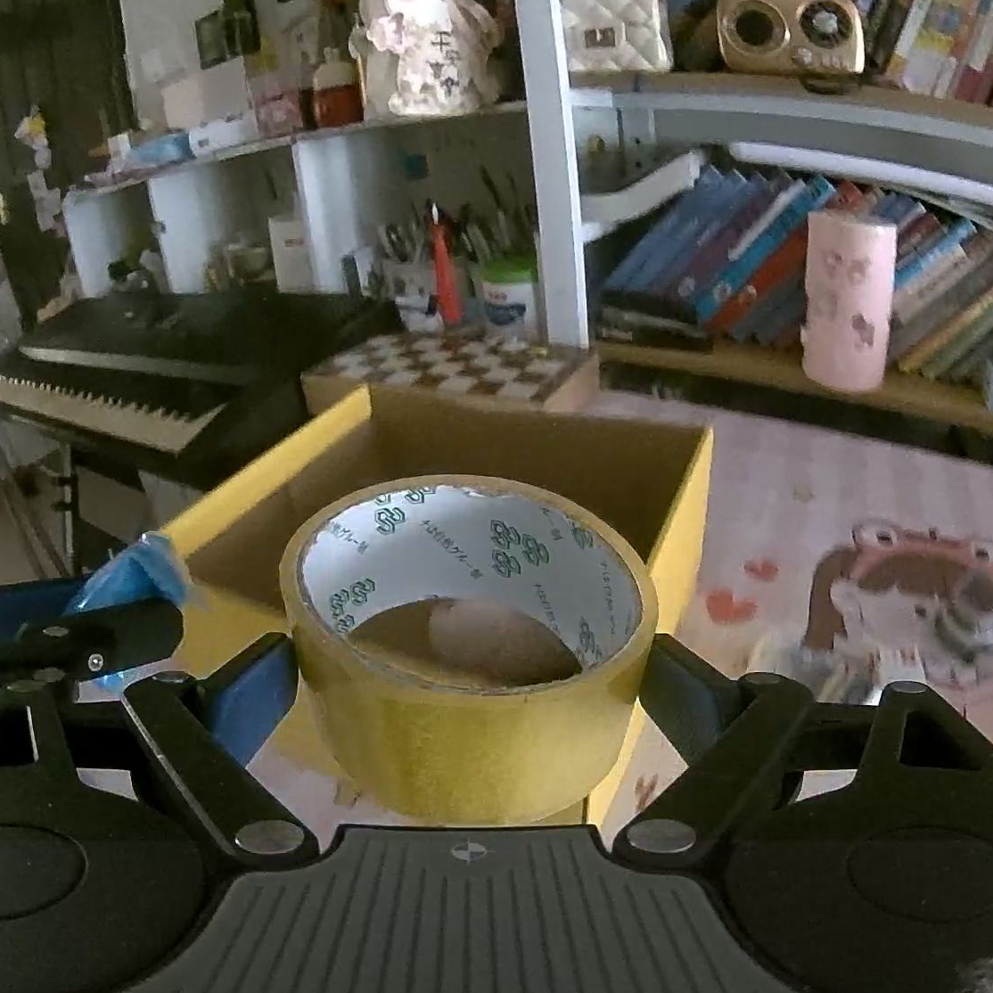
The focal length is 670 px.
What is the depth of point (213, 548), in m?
0.34
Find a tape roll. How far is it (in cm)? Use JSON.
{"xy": [441, 750], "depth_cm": 10.1}
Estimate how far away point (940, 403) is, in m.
0.52
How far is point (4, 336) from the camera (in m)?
2.04
